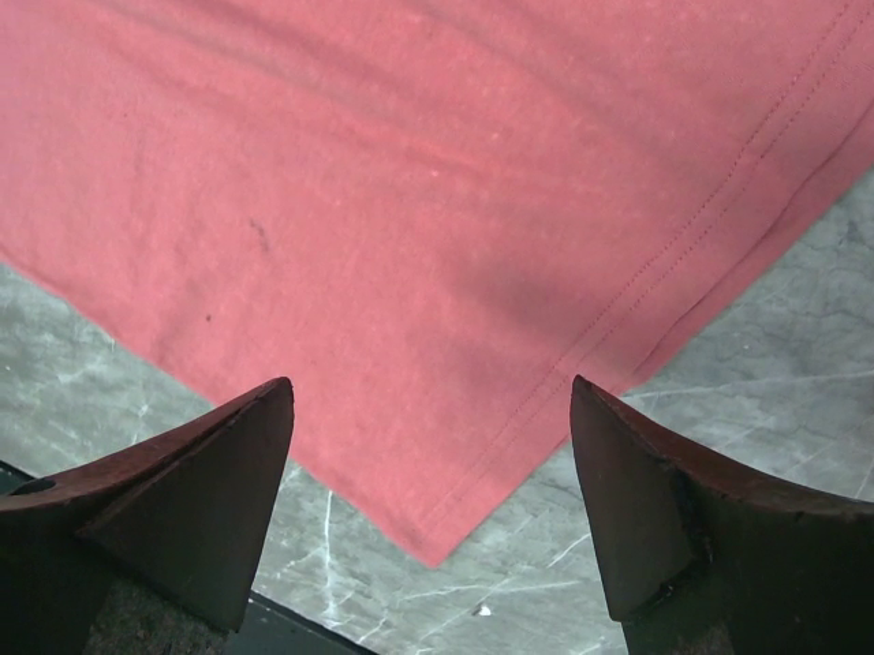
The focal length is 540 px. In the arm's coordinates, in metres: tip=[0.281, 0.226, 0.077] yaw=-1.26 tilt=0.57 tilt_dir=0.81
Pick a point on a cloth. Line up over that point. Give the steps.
Cloth: at (424, 210)
Going straight down, the gripper lands at: (485, 312)
Error right in the image ≈ -0.025 m
Error up in the image ≈ 0.037 m
Image right, in the arm's axes = (cos(yaw), sin(yaw)) = (cos(-1.26), sin(-1.26)) = (0.306, -0.952)
Image up, in the arm's axes = (-sin(yaw), cos(yaw)) = (0.952, 0.306)
Move = error right * image right + error up * image up = -0.025 * (0.306, -0.952) + 0.037 * (0.952, 0.306) = (0.028, 0.035) m
New position = tip + move = (0.281, 0.226) + (0.028, 0.035) = (0.309, 0.261) m
Distance to move = sqrt(0.028^2 + 0.035^2) = 0.045 m
Lined up already (within 0.02 m)? 0.045 >= 0.02, so no
